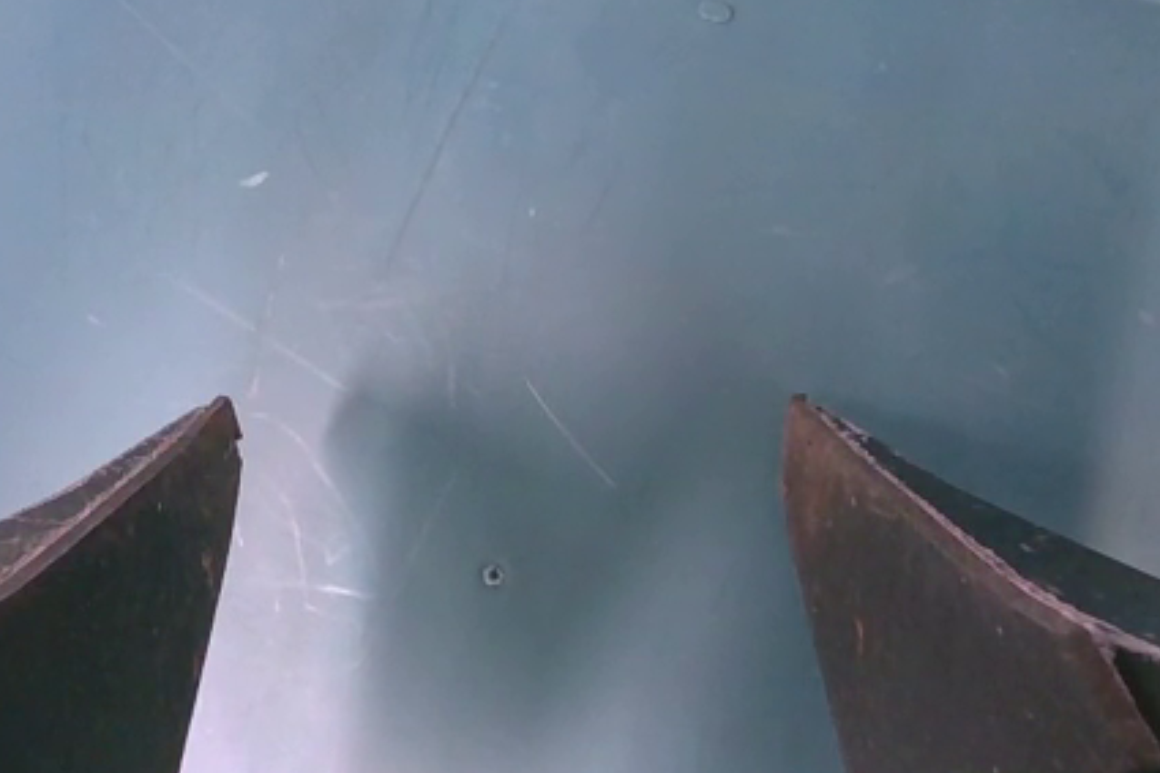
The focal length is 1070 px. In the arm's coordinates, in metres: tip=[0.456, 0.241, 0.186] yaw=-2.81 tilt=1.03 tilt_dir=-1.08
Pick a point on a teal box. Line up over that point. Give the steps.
Teal box: pixel (555, 121)
Spot straight below the gripper: (529, 436)
Gap right in the image ≈ 0.005 m
Gap up in the image ≈ 0.048 m
Image right, in the arm's axes = (cos(yaw), sin(yaw)) = (cos(-2.81), sin(-2.81)) = (-0.946, -0.326)
Image up, in the arm's axes = (-sin(yaw), cos(yaw)) = (0.326, -0.946)
Move = gap right × image right + gap up × image up = 0.005 × (-0.946, -0.326) + 0.048 × (0.326, -0.946) = (0.011, -0.047) m
New position = tip + move = (0.456, 0.241) + (0.011, -0.047) = (0.467, 0.194) m
Distance to move = √(0.011² + (-0.047)²) = 0.048 m
Lined up before moving (within 0.02 m)? 0.048 ≥ 0.02, so no
